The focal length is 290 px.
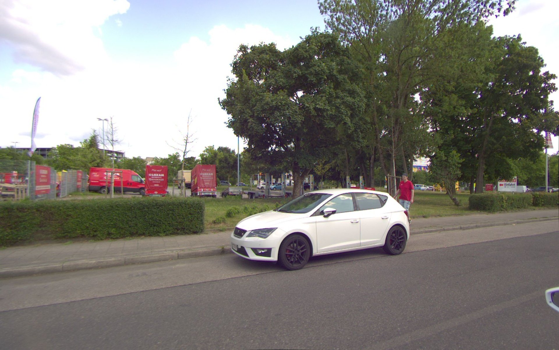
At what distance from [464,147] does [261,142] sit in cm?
3185

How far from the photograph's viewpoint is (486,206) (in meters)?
15.7

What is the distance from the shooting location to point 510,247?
689 cm

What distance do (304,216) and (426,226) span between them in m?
6.69

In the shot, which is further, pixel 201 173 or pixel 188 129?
pixel 201 173

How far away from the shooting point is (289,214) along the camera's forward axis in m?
5.47

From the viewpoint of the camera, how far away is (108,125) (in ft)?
47.3

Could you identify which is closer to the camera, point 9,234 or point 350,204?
point 350,204

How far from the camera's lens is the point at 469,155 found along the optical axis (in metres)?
34.8

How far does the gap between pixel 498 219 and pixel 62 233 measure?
610 inches

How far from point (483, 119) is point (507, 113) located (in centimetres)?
429

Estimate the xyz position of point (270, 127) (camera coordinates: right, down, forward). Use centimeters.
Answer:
(-67, -292, 1755)

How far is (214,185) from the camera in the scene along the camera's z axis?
20.9m

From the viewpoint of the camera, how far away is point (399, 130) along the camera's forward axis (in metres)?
23.3

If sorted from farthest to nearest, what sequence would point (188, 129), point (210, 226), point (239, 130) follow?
point (239, 130)
point (188, 129)
point (210, 226)

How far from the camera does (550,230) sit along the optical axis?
953 centimetres

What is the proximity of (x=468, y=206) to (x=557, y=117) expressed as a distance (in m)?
19.0

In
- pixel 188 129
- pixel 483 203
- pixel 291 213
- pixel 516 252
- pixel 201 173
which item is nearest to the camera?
pixel 291 213

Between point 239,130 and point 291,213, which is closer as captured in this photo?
point 291,213

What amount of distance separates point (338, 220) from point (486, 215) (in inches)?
448

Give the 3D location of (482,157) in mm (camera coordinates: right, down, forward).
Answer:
(22579, -2110, 32192)

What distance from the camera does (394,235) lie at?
21.4 ft

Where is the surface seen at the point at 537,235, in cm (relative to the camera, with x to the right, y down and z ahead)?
(764, 166, 856)
